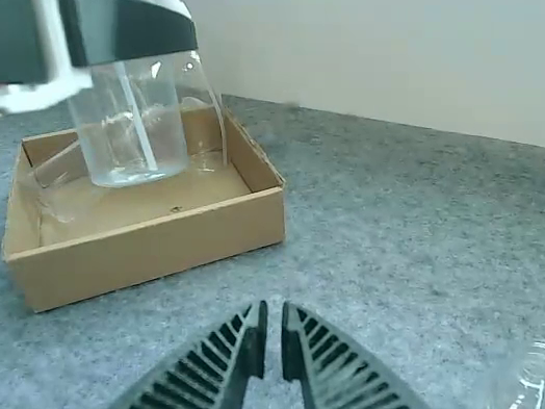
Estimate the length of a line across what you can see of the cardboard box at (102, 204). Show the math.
Real size ≈ 15.6 cm
Edge pixels: (4, 233), (266, 157)
Size in pixels = √((266 − 4)² + (233 − 157)²) = 273 px
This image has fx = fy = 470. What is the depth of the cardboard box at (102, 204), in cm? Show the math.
Depth = focal length × real size ÷ size in pixels = 470 × 15.6 ÷ 273 = 26.9 cm
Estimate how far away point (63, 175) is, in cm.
35.9
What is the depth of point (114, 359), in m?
0.24
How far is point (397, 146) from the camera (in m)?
0.41
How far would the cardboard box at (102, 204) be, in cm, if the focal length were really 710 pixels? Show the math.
Depth = focal length × real size ÷ size in pixels = 710 × 15.6 ÷ 273 = 40.6 cm
